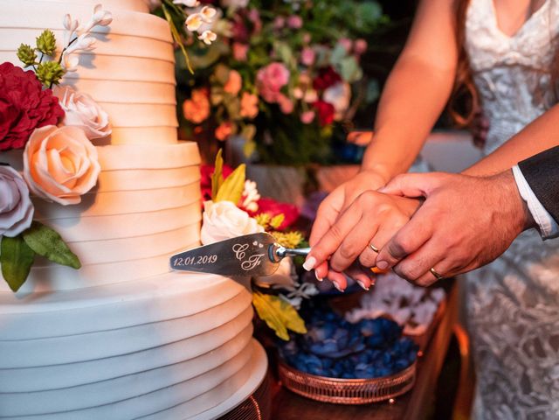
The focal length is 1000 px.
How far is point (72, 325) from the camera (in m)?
1.079
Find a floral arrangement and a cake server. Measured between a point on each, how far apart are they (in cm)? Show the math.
Floral arrangement: at (248, 219), depth ≈ 125.9 cm
Cake server: at (237, 257), depth ≈ 120.2 cm
Gap in the image plane ≈ 4.7 cm
Depth gap = 125.9 - 120.2 = 5.7 cm
Straight-line distance = √(gap in the image plane² + depth gap²) = √(4.7² + 5.7²) = 7.4 cm
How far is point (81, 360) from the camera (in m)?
1.085
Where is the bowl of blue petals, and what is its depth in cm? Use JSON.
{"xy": [348, 360], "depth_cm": 138.4}
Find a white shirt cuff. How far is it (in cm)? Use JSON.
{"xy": [535, 206], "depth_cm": 115.2}
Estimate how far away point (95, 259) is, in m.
1.155
